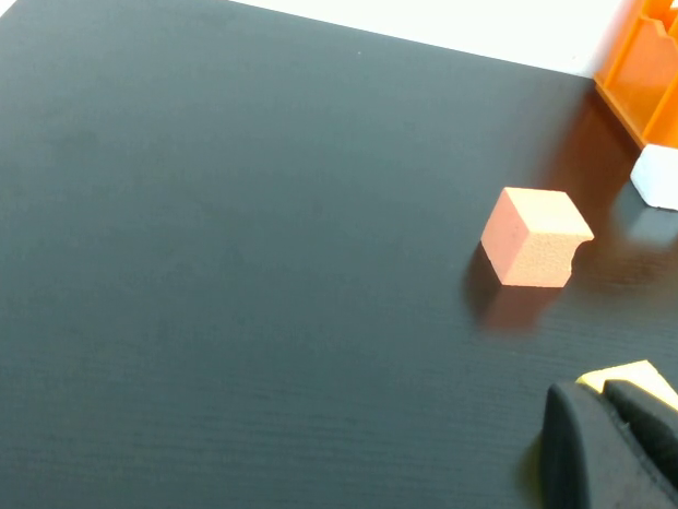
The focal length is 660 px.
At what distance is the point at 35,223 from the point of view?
30.5 centimetres

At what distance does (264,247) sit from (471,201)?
0.140 m

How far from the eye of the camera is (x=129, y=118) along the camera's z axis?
387 mm

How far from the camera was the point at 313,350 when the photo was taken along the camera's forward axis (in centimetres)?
28.2

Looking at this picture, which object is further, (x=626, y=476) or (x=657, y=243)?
(x=657, y=243)

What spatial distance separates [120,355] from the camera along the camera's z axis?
25.9cm

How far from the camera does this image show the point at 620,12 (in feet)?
1.833

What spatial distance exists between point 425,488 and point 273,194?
0.180 metres

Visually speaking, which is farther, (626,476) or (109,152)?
(109,152)

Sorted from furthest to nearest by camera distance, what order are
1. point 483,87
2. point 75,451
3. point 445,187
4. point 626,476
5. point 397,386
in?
point 483,87
point 445,187
point 397,386
point 75,451
point 626,476

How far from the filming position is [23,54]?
1.365 ft

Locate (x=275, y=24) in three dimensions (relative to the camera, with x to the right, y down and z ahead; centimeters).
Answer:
(-5.1, -18.4, 53.2)

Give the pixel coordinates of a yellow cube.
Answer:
(638,381)

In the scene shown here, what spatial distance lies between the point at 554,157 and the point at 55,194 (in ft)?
1.060

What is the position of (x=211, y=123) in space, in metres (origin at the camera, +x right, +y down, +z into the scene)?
(-0.077, -0.079, 0.402)

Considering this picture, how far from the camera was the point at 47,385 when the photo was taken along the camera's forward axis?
243 millimetres

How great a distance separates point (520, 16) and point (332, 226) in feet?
1.047

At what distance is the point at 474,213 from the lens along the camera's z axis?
39.0cm
